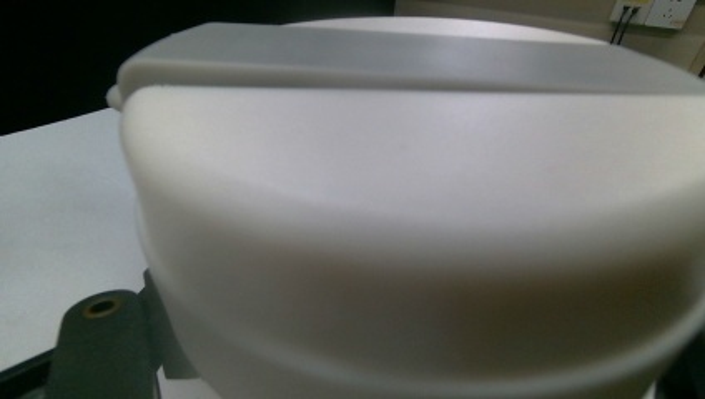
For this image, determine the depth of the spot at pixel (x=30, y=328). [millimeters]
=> The spot at pixel (x=30, y=328) sits about 171mm away.
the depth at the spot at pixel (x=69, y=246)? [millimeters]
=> Roughly 214mm.
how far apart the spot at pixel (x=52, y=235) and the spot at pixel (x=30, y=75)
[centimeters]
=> Estimated: 44.6cm.
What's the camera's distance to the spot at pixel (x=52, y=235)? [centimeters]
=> Roughly 22.2cm.
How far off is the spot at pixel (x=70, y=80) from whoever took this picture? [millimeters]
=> 547mm or so.
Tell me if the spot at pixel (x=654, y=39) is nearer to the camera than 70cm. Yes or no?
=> No.
